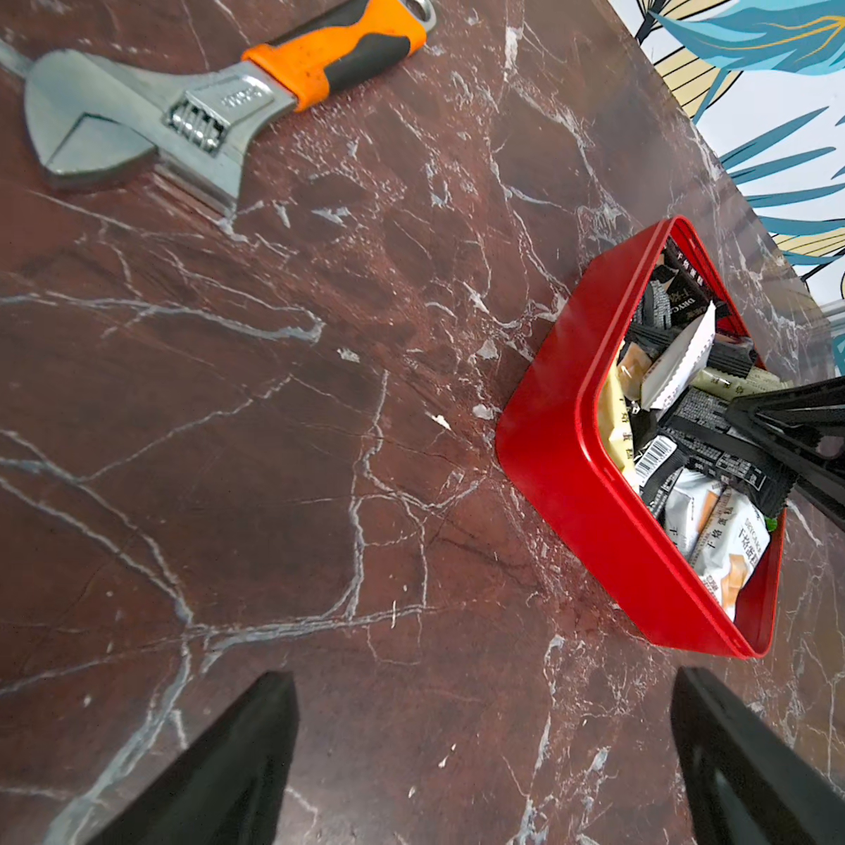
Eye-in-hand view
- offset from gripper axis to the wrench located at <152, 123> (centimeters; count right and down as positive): -10.4, -9.9
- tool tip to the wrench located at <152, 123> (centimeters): 18.1
